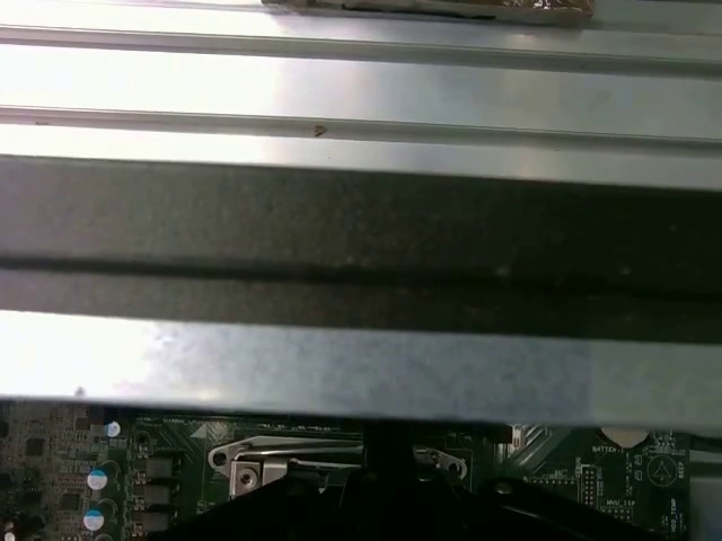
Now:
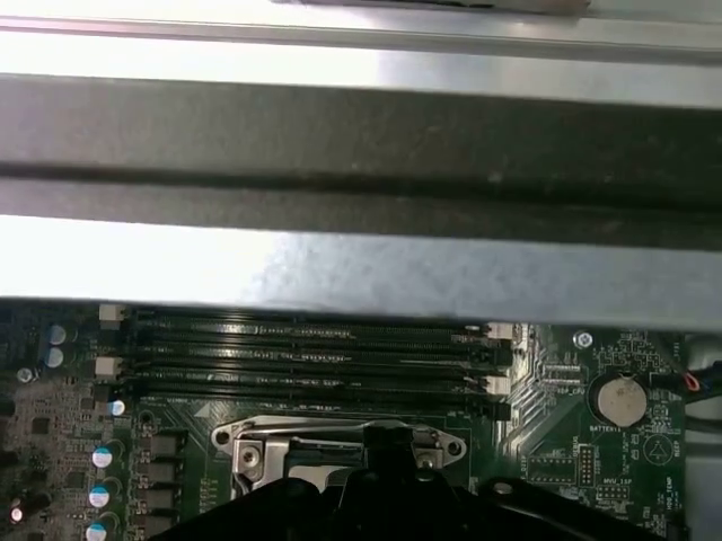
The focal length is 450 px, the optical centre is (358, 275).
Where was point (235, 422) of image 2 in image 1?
[232, 442]
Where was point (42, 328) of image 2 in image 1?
hidden
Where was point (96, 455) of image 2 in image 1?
[91, 478]
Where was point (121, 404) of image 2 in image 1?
[116, 425]
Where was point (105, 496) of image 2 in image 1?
[100, 519]
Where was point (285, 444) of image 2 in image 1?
[284, 466]
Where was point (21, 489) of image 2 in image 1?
[15, 512]
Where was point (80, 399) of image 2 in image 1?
[75, 419]
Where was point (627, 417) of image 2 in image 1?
[630, 439]
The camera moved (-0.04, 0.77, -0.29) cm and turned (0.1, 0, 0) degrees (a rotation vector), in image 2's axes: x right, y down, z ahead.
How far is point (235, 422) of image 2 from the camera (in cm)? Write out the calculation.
Same point in image 1: (232, 442)
Lens distortion: small
Without the rotation = (232, 442) rotated by (-0.1, 0, 0) degrees = (232, 443)
Disparity in y = 443 - 422 = 21 px
Pixels from centre = 443 - 275 = 168 px
Depth = (focal length * move down - pixels from centre * move ahead) / disparity = (450 * 0.77 - 168 * (-0.29)) / 21 = (346.5 - (-48.72)) / 21 = 395.22 / 21 = 18.8 cm
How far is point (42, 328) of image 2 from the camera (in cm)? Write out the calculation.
Same point in image 1: hidden, so can't triangulate
Depth by eye ≈ 18.3 cm
